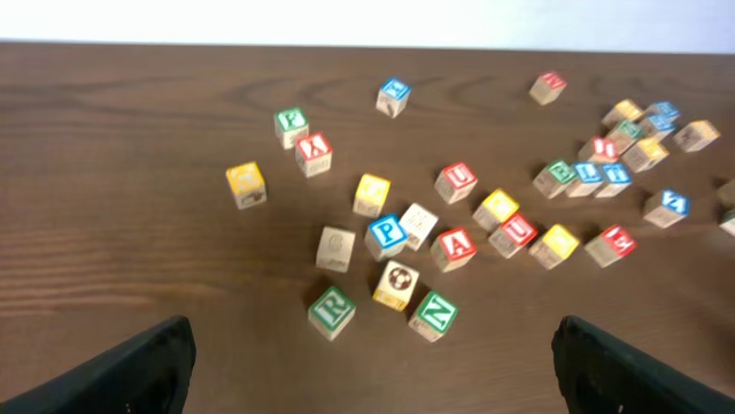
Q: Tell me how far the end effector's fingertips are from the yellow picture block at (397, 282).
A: The yellow picture block at (397, 282) is 24.0 cm away.
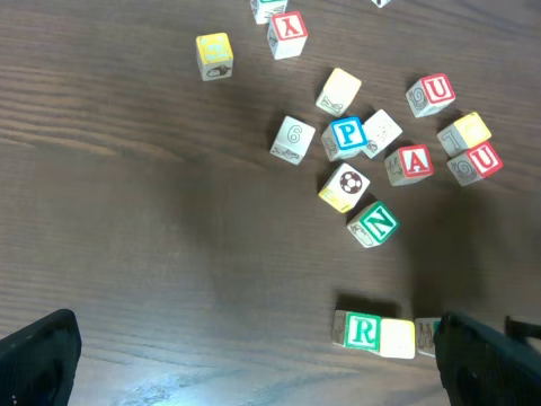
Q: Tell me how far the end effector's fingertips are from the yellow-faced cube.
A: The yellow-faced cube is 25.0 cm away.
